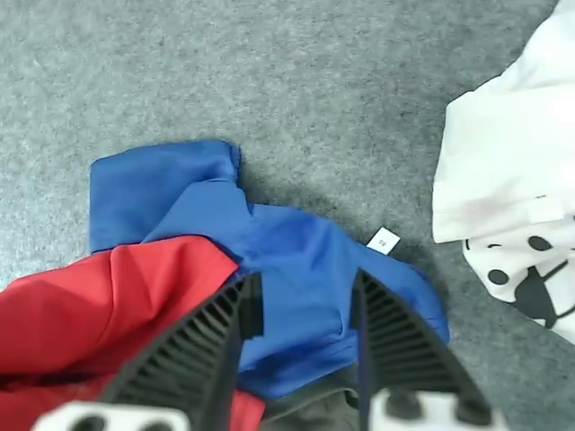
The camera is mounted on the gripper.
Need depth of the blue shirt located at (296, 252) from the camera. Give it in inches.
Looks like 11 inches.
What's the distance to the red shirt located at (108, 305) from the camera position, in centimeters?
22 centimeters from the camera.
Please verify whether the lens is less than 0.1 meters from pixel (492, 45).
No.
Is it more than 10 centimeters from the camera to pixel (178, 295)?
Yes.
